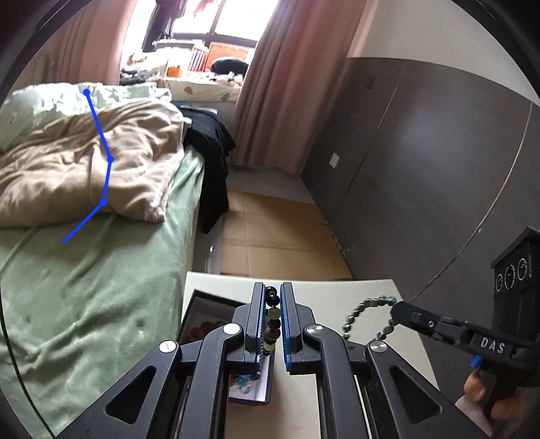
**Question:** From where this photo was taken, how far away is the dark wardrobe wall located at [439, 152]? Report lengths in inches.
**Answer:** Around 22 inches

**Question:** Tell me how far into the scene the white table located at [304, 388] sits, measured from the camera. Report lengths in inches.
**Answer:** Around 9 inches

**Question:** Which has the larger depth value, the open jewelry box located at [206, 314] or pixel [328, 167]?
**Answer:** Pixel [328, 167]

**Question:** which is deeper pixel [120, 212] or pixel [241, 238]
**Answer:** Pixel [241, 238]

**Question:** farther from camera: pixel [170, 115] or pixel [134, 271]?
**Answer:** Pixel [170, 115]

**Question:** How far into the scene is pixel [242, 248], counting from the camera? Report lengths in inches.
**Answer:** Around 39 inches

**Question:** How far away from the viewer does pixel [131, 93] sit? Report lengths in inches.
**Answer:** Around 30 inches

